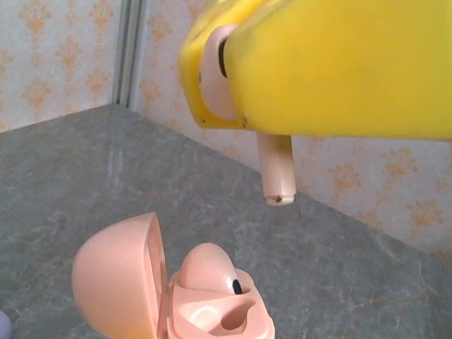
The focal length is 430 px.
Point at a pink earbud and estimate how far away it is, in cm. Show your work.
Pixel: (207, 270)
Opposite edges: (183, 263), (235, 270)
Apparent size = √((235 - 183)² + (270 - 263)²) = 52 px
Physical size ≈ 1.2 cm
Depth = focal length × physical size / apparent size = 430 × 1.2 / 52 = 9.9 cm
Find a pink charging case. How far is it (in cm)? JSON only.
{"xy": [219, 328], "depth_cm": 8.2}
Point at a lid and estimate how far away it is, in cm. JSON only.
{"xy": [119, 267], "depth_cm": 7.2}
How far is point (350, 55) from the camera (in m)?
0.06
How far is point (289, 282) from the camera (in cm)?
52.2
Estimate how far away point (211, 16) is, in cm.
8.7
